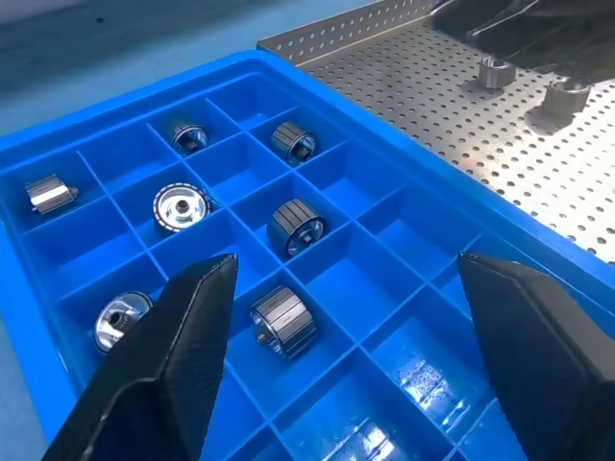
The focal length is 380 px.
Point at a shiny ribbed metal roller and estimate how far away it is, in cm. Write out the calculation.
Location: (282, 321)
Edge pixels: (262, 298), (301, 350)
Span in pixels = √((301 - 262)² + (350 - 298)²) = 65 px
Physical span ≈ 3.3 cm
Depth = focal length × physical span / span in pixels = 380 × 3.3 / 65 = 19.3 cm
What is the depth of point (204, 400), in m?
0.073
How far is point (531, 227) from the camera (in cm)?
19.5
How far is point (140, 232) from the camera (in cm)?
24.4
